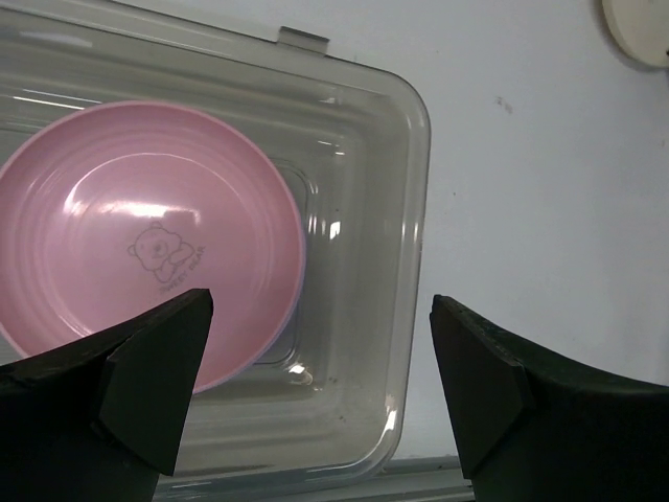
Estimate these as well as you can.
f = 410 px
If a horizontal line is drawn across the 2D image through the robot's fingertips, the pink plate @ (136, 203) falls above it.
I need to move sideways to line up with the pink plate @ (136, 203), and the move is 13.2 centimeters left.
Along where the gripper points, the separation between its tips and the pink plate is 12.3 centimeters.
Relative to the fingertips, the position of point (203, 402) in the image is lower.
